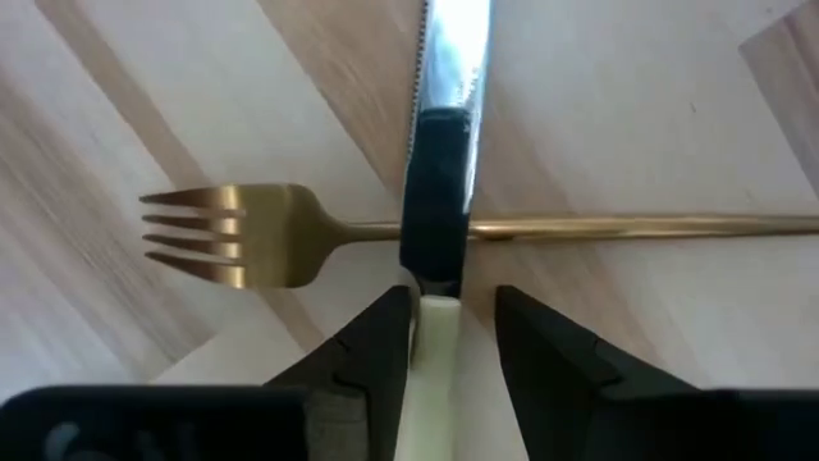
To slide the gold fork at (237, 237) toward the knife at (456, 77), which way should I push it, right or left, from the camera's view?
right
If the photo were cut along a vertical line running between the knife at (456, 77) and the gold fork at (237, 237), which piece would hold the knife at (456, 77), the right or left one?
right
